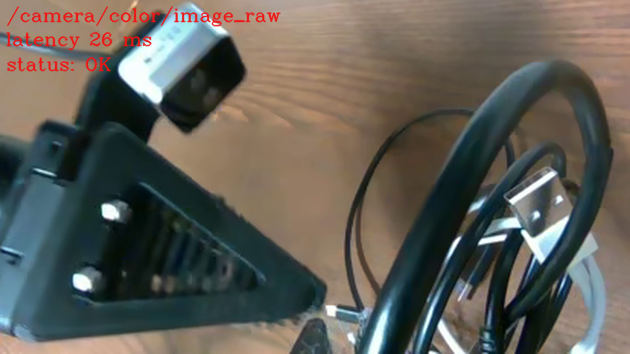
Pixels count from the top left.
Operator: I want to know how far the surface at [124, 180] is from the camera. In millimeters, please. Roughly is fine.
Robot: Around 146 millimeters.
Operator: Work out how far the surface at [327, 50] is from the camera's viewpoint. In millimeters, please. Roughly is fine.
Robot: Depth: 488 millimeters.
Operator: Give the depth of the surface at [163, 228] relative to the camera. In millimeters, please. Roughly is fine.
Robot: Its depth is about 155 millimeters.
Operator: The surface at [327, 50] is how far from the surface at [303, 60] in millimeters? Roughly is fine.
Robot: ~32 millimeters
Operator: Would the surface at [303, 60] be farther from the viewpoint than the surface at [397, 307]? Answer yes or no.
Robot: yes
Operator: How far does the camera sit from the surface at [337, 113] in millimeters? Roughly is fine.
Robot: Maybe 442 millimeters.
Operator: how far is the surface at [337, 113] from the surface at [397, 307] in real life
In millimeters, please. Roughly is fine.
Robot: Estimated: 381 millimeters.
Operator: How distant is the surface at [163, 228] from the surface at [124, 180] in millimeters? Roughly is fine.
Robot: It comes to 19 millimeters.
